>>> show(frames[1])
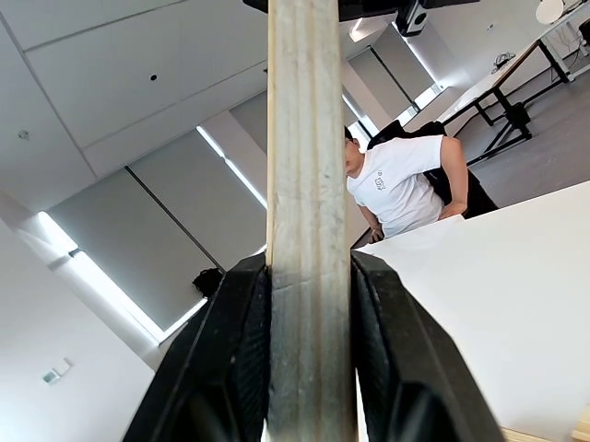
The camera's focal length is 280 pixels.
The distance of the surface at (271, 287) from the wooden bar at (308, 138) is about five centimetres.
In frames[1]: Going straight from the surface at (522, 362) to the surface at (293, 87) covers forty-five centimetres.
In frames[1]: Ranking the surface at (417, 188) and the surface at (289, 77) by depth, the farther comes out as the surface at (417, 188).
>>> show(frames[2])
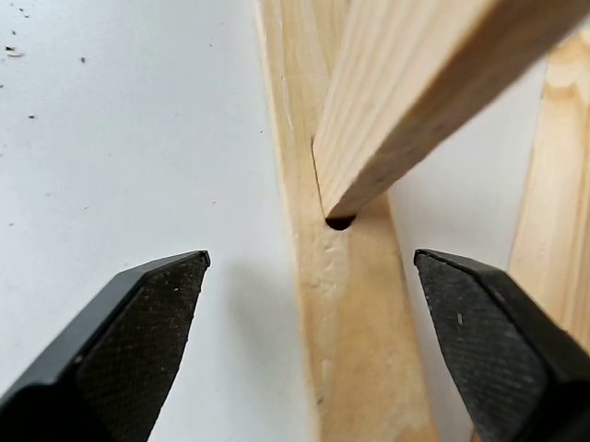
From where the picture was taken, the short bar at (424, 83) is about four centimetres away.
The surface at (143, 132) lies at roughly twelve centimetres from the camera.
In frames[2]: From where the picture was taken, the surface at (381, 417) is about nine centimetres away.
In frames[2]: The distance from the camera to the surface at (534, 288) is fourteen centimetres.
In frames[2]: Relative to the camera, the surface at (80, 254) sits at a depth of ten centimetres.
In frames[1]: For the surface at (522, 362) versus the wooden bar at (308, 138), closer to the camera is the wooden bar at (308, 138).
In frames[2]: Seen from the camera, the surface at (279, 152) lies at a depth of eleven centimetres.
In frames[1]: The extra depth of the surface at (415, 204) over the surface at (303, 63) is one hundred twenty-one centimetres.
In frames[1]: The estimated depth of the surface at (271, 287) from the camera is eight centimetres.
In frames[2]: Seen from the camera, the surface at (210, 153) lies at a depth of twelve centimetres.
